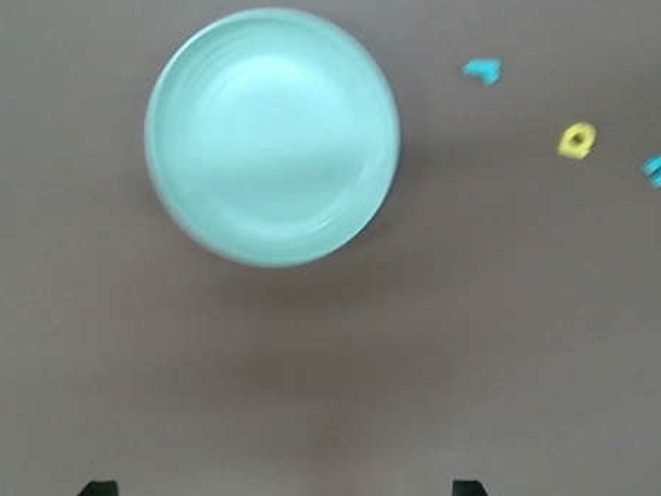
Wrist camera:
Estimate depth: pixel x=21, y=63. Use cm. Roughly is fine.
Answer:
Approximately 45 centimeters.
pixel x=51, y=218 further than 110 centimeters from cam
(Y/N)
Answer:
N.
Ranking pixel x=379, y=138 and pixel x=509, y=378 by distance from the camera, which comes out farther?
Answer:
Pixel x=509, y=378.
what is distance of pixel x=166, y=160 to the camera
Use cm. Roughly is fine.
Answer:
Approximately 45 centimeters.
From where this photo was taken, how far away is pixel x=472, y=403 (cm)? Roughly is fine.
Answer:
Approximately 56 centimeters.
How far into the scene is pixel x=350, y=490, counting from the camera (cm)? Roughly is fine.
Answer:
Approximately 59 centimeters.
